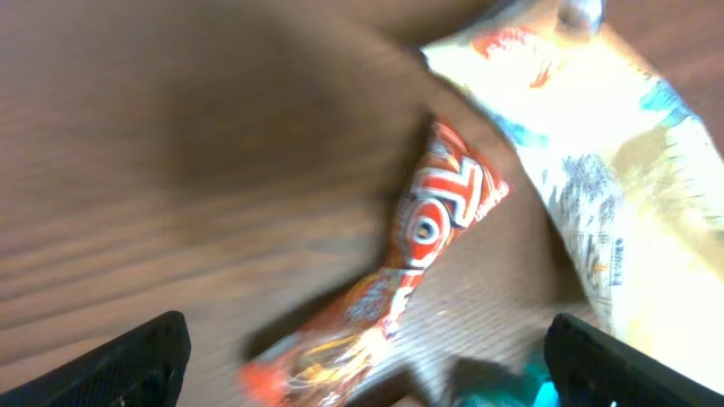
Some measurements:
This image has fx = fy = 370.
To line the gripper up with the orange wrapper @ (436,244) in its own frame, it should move 0.034 meters right and 0.020 meters down.
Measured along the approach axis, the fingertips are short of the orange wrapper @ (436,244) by 0.075 meters.
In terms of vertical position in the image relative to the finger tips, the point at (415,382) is further down.
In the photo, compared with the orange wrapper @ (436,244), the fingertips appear lower.
